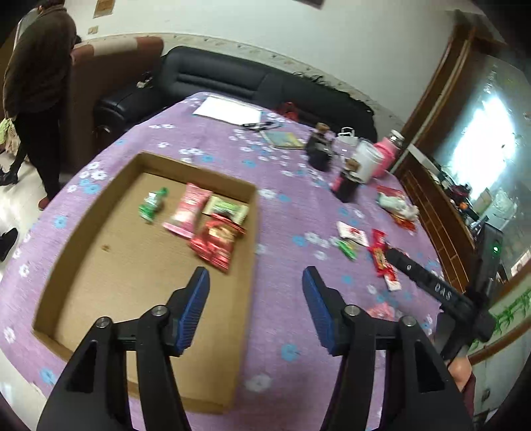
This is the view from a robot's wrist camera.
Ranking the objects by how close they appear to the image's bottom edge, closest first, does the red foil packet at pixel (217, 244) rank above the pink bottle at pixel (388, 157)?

yes

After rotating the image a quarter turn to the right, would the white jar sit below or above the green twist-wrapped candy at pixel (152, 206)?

below

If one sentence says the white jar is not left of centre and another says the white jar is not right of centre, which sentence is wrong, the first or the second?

the second

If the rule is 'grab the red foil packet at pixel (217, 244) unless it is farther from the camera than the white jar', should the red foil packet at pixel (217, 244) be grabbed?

yes

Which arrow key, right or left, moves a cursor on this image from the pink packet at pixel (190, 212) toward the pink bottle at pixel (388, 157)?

right

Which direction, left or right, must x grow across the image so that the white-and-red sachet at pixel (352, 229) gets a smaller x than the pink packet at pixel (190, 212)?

left

